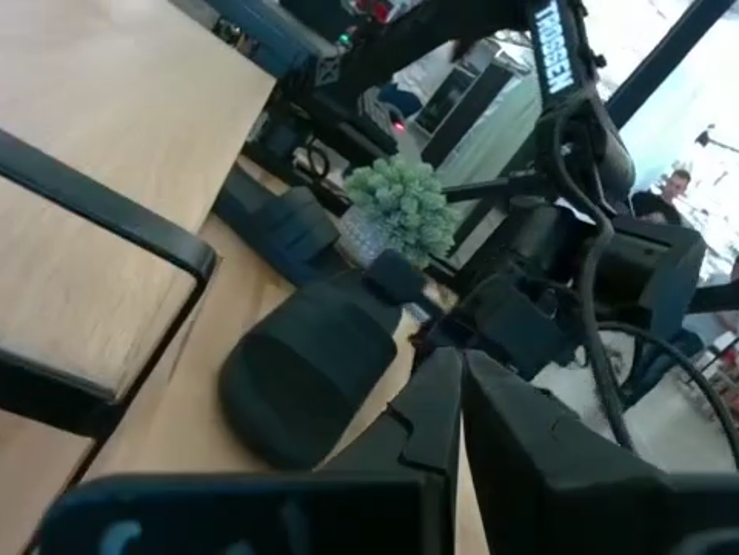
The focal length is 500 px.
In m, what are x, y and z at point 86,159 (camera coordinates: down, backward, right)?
(-0.034, -0.152, -0.081)

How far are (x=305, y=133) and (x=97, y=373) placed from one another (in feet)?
2.087

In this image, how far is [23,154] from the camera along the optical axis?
76 mm

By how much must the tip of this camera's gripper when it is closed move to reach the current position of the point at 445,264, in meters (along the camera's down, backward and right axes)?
(-0.040, -0.661, 0.100)

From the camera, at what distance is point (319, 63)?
0.668 meters

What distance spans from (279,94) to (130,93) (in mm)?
509

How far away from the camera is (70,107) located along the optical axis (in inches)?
6.65

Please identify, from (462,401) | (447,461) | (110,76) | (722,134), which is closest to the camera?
(447,461)

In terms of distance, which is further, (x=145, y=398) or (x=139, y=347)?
(x=145, y=398)

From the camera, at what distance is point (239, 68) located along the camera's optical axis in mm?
370

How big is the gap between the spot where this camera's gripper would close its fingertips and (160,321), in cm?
6.6

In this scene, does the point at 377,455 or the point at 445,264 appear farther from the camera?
the point at 445,264

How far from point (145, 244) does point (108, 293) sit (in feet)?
0.119

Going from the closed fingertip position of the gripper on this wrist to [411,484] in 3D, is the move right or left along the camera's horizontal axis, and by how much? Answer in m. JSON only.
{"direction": "left", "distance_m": 0.017}

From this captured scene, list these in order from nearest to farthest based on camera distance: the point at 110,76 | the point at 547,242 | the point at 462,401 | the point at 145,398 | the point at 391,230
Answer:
1. the point at 462,401
2. the point at 110,76
3. the point at 145,398
4. the point at 547,242
5. the point at 391,230

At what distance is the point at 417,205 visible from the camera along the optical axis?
22.96 inches

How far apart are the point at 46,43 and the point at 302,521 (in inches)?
8.79

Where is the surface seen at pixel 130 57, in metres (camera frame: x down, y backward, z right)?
(-0.101, -0.240, -0.110)

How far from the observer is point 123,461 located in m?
0.216

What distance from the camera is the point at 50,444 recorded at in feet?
0.669

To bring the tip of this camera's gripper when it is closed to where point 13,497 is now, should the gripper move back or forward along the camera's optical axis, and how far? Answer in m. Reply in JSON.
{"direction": "forward", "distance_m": 0.077}

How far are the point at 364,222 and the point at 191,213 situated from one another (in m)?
0.434

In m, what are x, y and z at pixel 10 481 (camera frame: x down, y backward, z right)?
(0.073, -0.187, -0.127)

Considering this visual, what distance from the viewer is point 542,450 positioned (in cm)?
6.1

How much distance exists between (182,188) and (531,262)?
0.720ft

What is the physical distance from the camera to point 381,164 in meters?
0.592

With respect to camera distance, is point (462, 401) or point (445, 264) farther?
point (445, 264)
